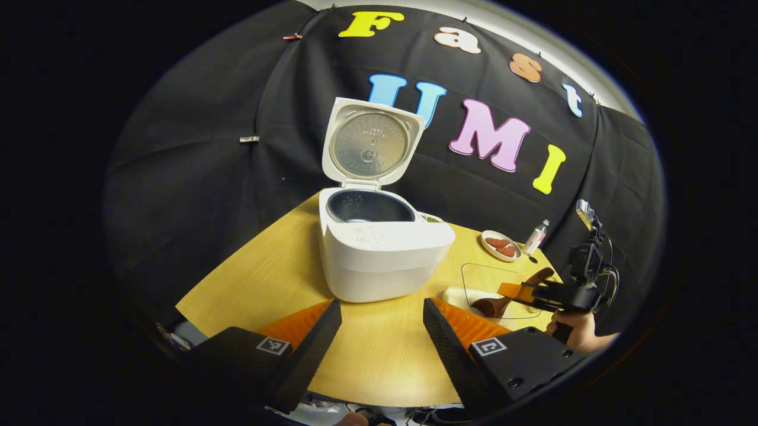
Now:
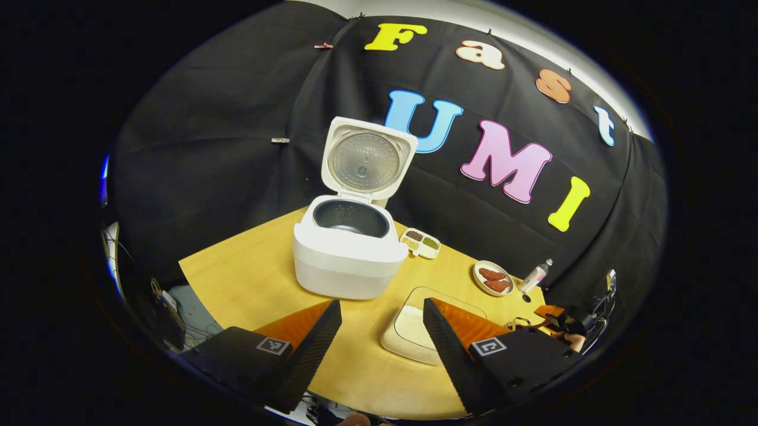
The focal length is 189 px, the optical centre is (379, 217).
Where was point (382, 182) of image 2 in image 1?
[389, 165]
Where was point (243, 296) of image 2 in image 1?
hidden
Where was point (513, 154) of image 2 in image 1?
[496, 128]
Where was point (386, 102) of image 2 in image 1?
[366, 87]
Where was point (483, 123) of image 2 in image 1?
[466, 102]
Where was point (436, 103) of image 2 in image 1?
[419, 85]
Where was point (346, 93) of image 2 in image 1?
[320, 82]
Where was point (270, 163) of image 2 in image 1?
[241, 167]
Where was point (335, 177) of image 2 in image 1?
[338, 165]
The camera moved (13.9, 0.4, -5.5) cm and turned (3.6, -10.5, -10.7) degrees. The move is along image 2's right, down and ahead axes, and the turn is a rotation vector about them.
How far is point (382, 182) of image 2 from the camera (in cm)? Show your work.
Match in image 1: (389, 165)
Lens distortion: too large to triangulate
Depth ~ 55.3 cm
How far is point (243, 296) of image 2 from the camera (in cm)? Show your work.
Match in image 1: hidden, so can't triangulate
Depth ~ 31.8 cm
